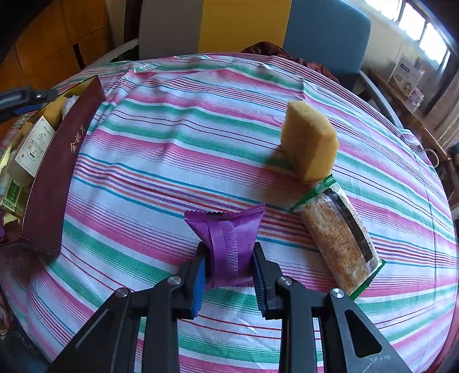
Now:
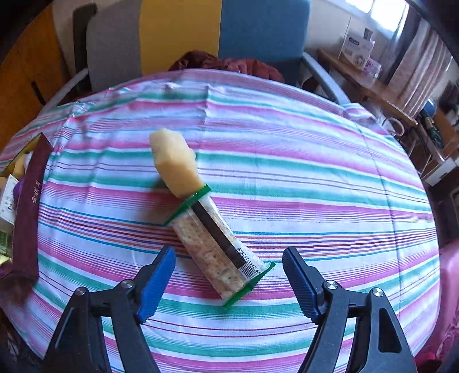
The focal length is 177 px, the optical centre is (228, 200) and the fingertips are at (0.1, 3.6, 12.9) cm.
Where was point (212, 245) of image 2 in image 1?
[348, 236]
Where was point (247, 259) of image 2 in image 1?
[373, 254]
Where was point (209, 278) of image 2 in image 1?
[335, 272]
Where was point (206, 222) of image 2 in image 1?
[342, 212]
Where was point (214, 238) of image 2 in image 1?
[351, 229]
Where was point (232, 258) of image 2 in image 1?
[363, 252]
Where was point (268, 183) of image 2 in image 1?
[366, 186]
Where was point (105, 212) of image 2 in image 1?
[197, 180]
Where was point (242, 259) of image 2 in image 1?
[370, 254]
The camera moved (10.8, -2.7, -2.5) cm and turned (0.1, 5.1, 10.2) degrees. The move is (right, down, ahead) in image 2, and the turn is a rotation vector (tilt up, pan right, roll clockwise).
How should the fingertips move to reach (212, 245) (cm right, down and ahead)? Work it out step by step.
Same point in image 1: (348, 236)
Lens distortion: too large to triangulate
Estimated depth: about 15.5 cm
Right of the camera = (x - centre x) * depth / focal length = (212 - 228) * 15.5 / 177 = -1.4 cm
Down from the camera = (y - centre y) * depth / focal length = (245 - 200) * 15.5 / 177 = 3.9 cm
Offset = (right, down, depth) - fingertips = (-1.4, 3.9, 15.5) - (0.1, 3.6, 12.9) = (-1.5, 0.3, 2.6) cm
Between the fingers? no
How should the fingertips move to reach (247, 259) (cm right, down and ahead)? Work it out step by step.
Same point in image 1: (373, 254)
Lens distortion: too large to triangulate
Estimated depth: about 14.8 cm
Right of the camera: about 1.6 cm
Down from the camera: about 5.1 cm
Offset = (right, down, depth) - fingertips = (1.6, 5.1, 14.8) - (0.1, 3.6, 12.9) = (1.5, 1.5, 1.9) cm
Between the fingers? no
